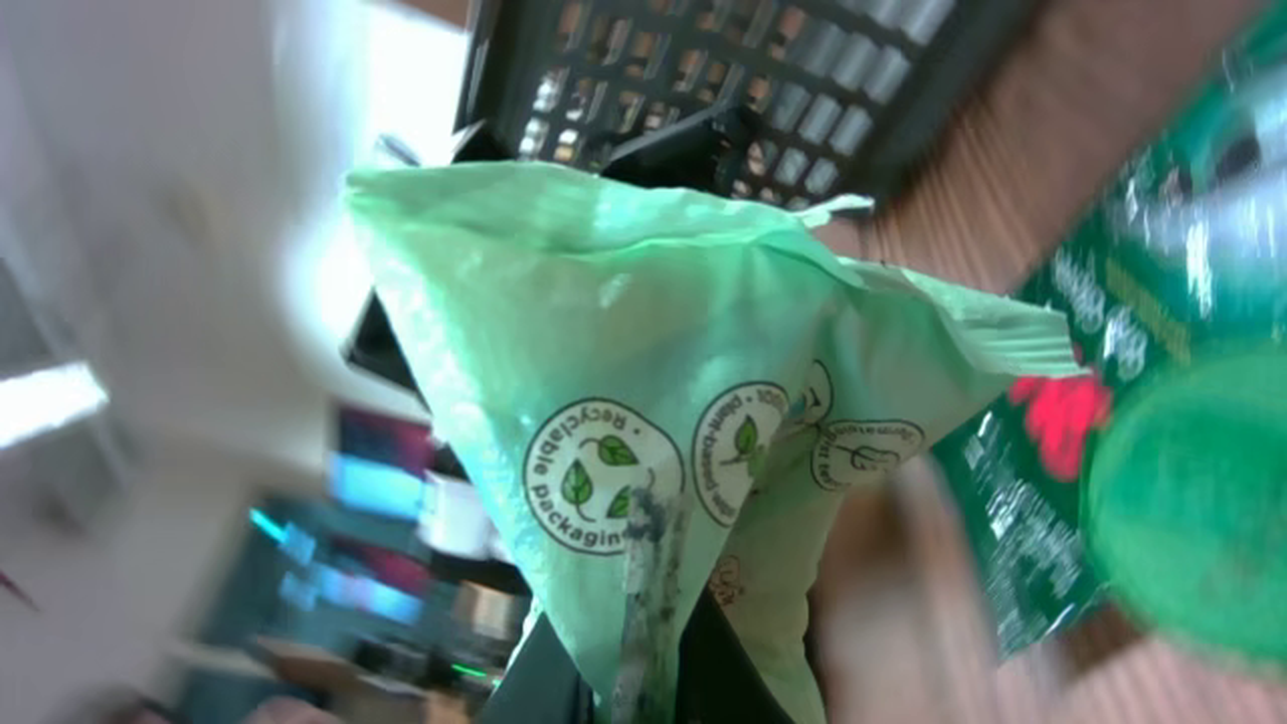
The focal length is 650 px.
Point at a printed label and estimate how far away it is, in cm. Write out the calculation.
Location: (600, 451)
Edge pixels: (543, 528), (647, 421)
Apparent size = √((647 - 543)² + (528 - 421)²) = 149 px
True size ≈ 1.5 cm
Distance = focal length × true size / apparent size = 650 × 1.5 / 149 = 6.5 cm
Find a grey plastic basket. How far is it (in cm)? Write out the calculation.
Location: (855, 71)
Edge pixels: (461, 103), (954, 103)
Apparent size = 954 - 461 = 493 px
True size ≈ 29.0 cm
Distance = focal length × true size / apparent size = 650 × 29.0 / 493 = 38.2 cm
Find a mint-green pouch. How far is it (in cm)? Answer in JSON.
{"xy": [686, 373], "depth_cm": 7.1}
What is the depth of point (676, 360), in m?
0.071
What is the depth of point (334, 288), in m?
2.793
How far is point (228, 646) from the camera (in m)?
3.180
